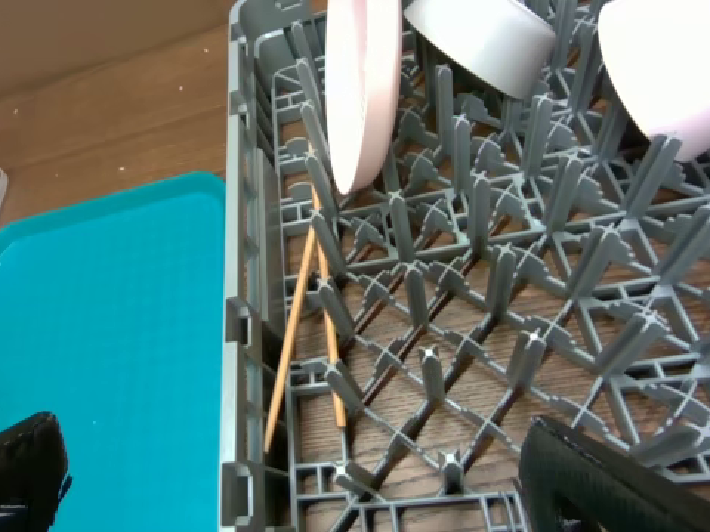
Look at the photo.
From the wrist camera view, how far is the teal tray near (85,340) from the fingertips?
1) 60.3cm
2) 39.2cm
2
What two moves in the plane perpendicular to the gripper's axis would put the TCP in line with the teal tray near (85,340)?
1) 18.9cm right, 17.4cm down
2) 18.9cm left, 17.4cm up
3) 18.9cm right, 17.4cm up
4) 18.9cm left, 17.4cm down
4
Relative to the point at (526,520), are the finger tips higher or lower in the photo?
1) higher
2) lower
1
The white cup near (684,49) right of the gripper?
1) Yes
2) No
1
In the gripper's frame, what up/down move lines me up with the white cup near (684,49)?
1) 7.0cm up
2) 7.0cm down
1
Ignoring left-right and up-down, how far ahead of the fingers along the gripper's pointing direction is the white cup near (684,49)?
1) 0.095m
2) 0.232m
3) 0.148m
2
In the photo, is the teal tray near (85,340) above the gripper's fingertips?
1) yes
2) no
1
